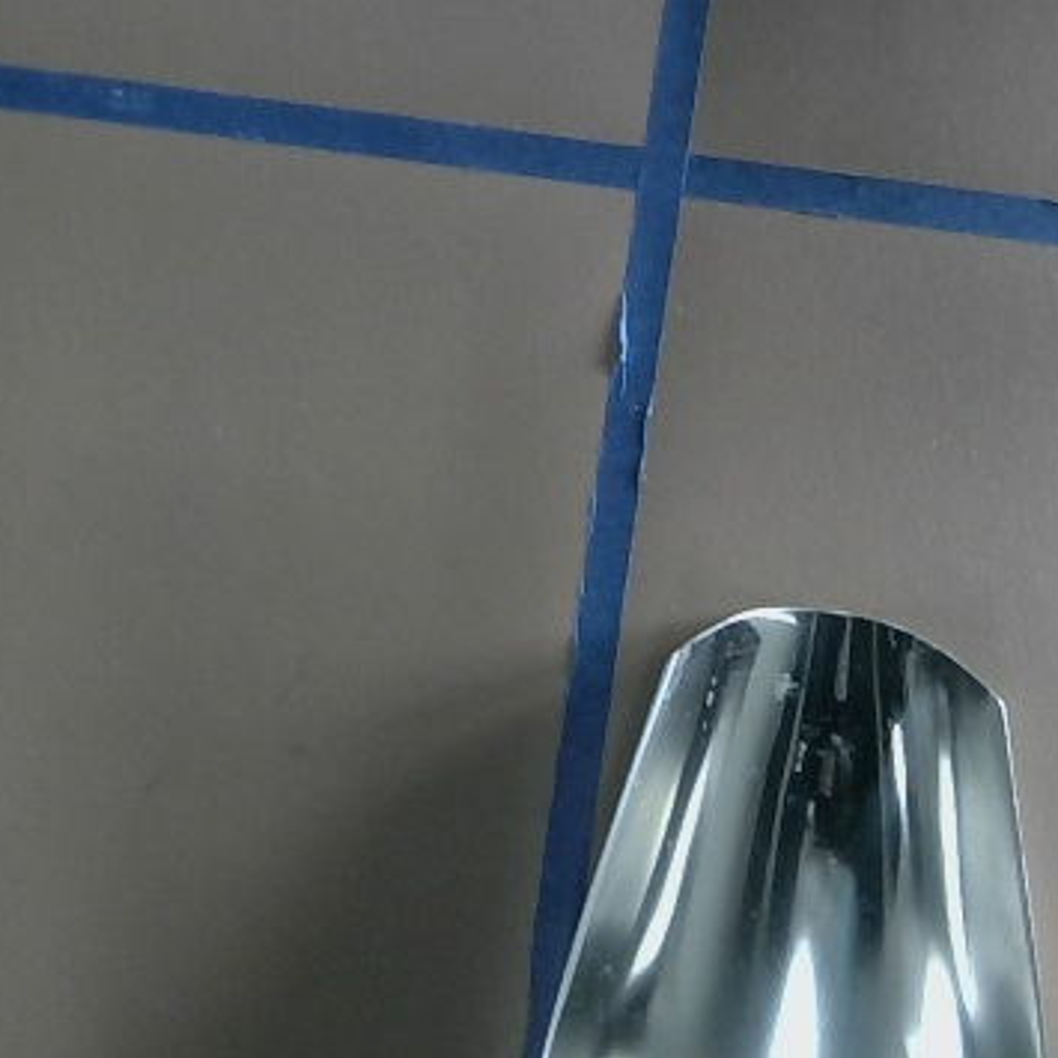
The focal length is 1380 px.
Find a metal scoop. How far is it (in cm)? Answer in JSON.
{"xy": [797, 958], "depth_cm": 27.5}
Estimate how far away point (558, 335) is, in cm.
30.6
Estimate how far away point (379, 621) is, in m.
0.304
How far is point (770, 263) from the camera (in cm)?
30.7
